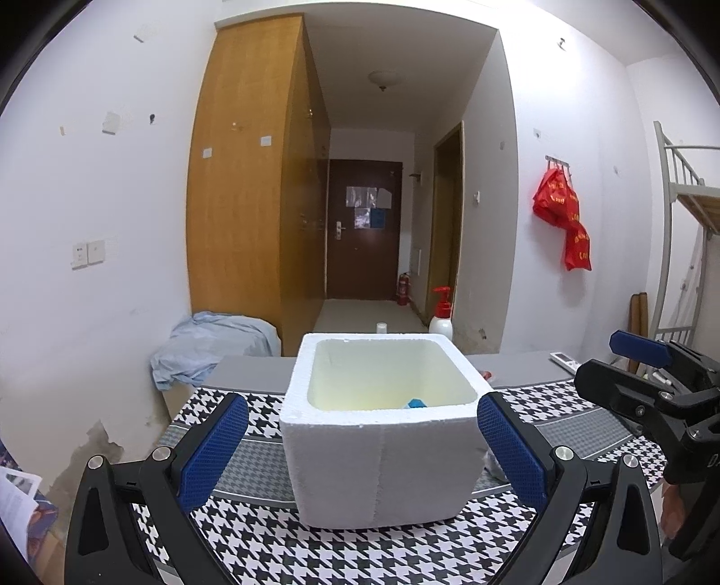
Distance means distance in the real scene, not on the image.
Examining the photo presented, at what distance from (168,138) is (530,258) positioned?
2068 millimetres

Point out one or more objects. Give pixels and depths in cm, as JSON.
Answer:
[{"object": "wooden wardrobe", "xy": [252, 189], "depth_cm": 128.7}]

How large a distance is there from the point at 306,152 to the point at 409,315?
7.432 ft

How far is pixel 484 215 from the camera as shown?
165.8 cm

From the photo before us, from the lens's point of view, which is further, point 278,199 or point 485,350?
point 485,350

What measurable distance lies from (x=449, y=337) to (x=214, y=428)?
16.72 inches

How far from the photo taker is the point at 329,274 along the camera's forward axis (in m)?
3.985

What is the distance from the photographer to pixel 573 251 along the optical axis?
1.250m

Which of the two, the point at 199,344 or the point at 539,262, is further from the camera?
the point at 539,262

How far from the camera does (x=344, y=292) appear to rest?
13.337 ft

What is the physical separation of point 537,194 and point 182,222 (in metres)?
1.969

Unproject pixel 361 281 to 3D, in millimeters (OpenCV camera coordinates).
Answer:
(-8, -468, 4026)

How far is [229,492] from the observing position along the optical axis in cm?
25.9

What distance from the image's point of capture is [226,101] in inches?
43.39

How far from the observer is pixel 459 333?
2.153 metres

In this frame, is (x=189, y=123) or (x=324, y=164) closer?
(x=189, y=123)

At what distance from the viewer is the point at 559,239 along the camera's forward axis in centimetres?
129.9

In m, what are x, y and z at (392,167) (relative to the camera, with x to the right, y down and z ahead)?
(0.435, -2.082, 3.564)
